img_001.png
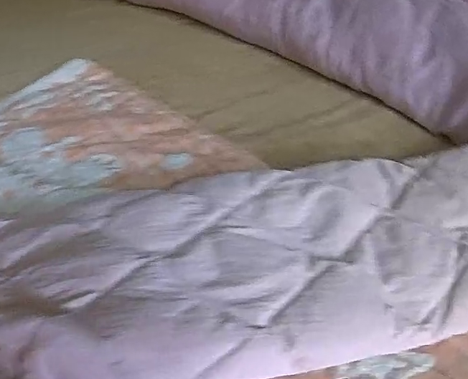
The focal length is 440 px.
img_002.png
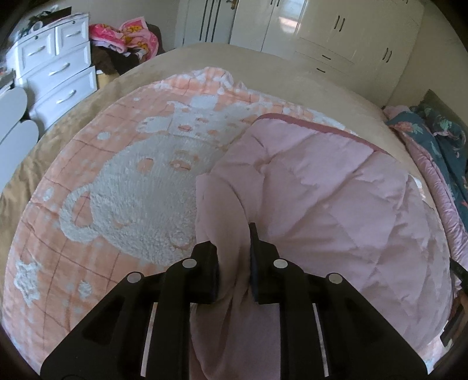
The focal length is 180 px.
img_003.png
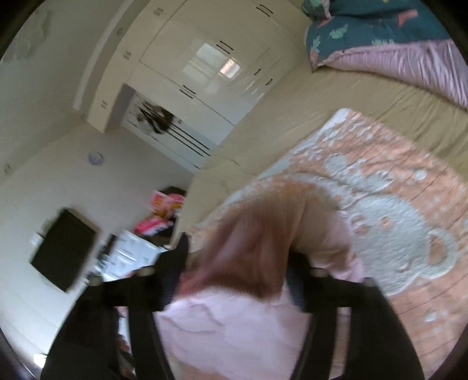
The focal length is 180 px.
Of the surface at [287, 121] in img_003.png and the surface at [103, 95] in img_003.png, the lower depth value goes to the surface at [287, 121] in img_003.png.
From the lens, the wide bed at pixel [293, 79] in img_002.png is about 26 inches away.
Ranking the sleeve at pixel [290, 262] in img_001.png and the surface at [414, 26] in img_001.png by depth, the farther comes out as the surface at [414, 26] in img_001.png.
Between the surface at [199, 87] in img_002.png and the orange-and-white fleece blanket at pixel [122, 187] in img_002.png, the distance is 11 inches.
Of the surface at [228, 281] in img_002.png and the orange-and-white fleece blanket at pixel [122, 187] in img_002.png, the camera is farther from the orange-and-white fleece blanket at pixel [122, 187] in img_002.png.
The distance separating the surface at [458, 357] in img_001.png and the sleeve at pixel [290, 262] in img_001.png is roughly 5 inches.
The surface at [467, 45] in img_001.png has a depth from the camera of 15 inches.
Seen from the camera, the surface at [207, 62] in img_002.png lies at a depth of 22 inches.
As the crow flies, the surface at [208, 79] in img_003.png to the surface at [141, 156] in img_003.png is 68 inches.
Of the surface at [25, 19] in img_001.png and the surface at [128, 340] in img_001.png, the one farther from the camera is the surface at [25, 19] in img_001.png.
